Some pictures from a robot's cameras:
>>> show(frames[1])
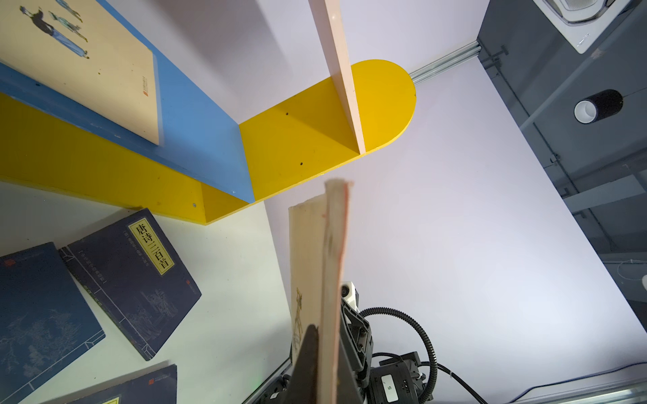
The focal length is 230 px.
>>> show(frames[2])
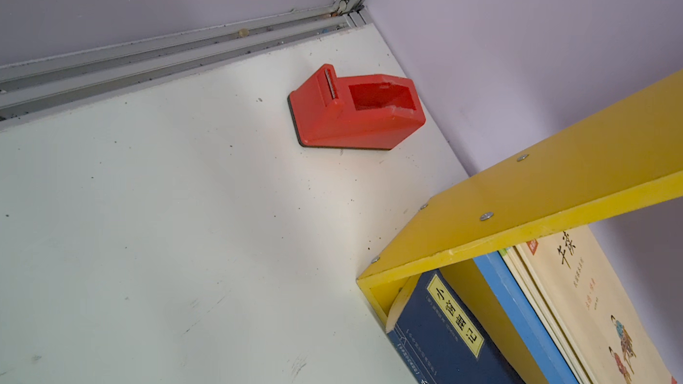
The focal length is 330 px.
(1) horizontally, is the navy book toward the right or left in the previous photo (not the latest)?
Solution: left
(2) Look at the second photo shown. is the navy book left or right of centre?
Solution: right
